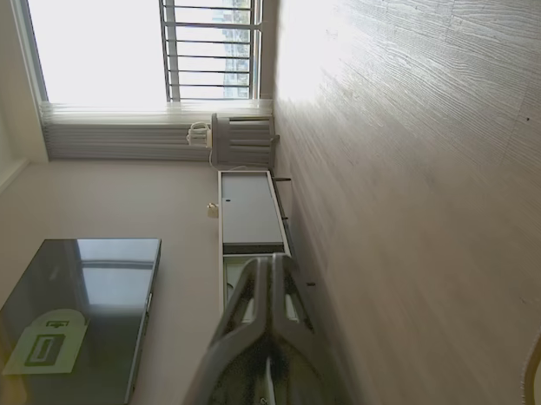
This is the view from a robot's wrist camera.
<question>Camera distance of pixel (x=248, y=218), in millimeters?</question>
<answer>2256 millimeters</answer>
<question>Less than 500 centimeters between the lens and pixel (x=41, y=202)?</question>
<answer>yes</answer>
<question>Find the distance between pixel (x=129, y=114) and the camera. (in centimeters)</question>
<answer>365.9 centimeters</answer>
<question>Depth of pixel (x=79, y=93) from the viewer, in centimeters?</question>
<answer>386.7 centimeters</answer>
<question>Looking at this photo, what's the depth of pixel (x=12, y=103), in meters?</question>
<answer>3.562 meters</answer>
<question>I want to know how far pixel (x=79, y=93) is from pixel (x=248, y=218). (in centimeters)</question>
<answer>254.2 centimeters</answer>
